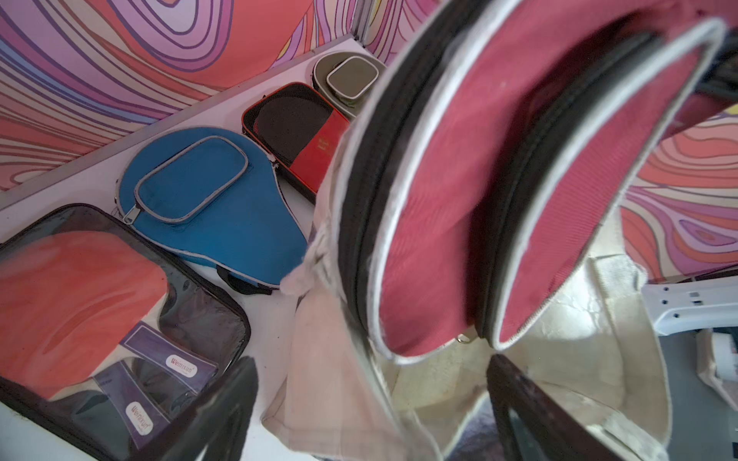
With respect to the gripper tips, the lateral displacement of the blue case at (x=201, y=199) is 24.0 cm to the left.
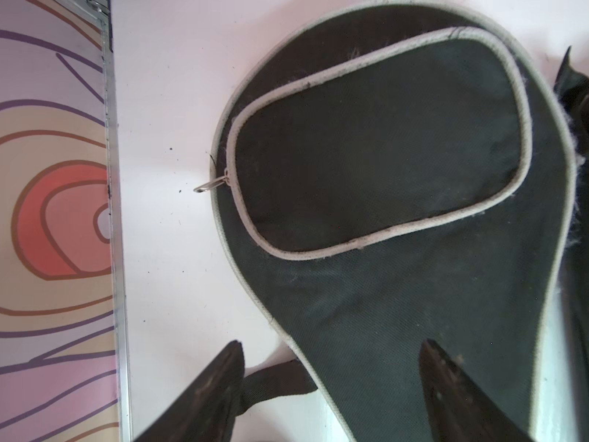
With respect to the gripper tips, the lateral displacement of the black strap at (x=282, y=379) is 3.5 cm to the left.
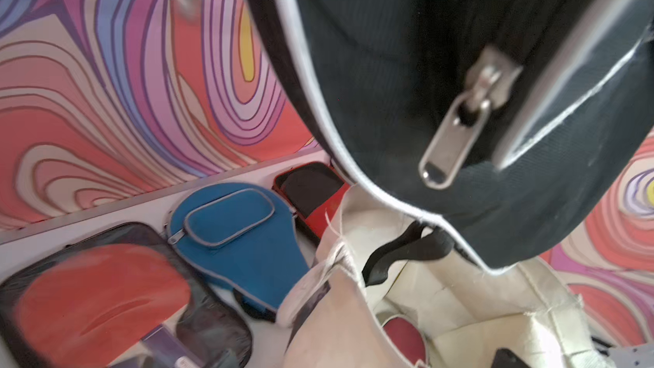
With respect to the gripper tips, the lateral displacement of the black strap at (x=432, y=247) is 4.3 cm to the right.
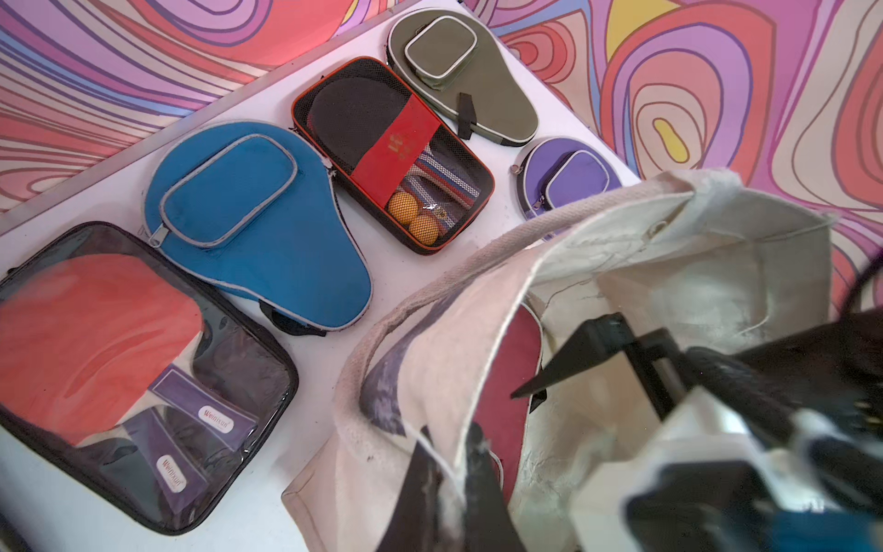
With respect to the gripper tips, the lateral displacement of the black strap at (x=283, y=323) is 18.6 cm to the left.
